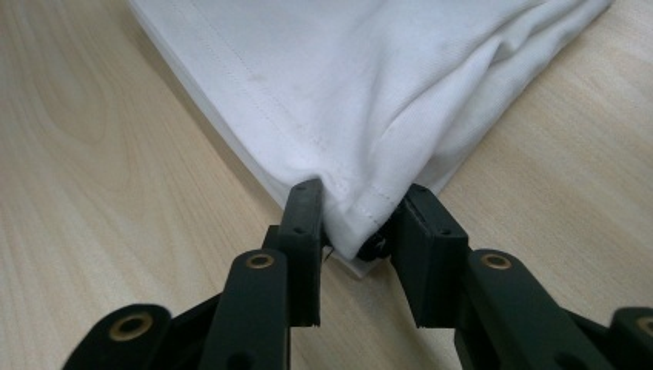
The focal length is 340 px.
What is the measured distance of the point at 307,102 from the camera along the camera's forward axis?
0.404 feet

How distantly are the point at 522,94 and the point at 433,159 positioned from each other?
6.6 centimetres

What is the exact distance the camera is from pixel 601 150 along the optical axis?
0.122m

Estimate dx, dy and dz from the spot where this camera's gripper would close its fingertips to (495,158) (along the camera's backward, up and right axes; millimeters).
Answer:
(-12, 17, 54)

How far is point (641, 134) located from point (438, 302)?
113 mm

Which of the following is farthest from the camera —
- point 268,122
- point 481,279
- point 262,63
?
point 262,63

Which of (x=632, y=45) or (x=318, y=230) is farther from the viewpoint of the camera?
(x=632, y=45)

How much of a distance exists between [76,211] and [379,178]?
0.121 metres

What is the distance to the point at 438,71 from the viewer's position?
0.100 metres

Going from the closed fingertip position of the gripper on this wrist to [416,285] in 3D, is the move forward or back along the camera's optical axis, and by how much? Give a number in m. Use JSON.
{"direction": "back", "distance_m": 0.036}

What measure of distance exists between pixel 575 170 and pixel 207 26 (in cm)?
16.0

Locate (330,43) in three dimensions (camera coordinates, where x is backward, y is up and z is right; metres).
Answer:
(-0.142, 0.060, 0.002)

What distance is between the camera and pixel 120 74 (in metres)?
0.161

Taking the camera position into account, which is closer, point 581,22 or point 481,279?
point 481,279

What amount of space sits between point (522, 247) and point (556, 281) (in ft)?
0.044

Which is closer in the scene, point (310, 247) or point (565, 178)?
point (310, 247)

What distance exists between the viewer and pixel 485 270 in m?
0.065

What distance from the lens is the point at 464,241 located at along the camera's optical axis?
0.070 m

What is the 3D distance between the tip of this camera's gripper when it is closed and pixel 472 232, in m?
0.042

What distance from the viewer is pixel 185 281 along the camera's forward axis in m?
0.115

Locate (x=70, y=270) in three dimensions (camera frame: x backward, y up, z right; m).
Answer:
(-0.121, -0.031, -0.093)

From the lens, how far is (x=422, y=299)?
0.074 meters

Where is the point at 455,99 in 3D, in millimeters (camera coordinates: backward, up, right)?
(-97, 25, 37)

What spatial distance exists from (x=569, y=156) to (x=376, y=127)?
3.11 inches

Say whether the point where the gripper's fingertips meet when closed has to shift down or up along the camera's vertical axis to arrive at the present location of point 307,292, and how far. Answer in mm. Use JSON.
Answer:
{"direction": "down", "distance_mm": 17}

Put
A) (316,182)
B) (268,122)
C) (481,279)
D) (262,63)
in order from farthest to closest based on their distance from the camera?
(262,63) > (268,122) > (316,182) > (481,279)

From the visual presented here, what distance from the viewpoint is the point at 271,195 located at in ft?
0.387
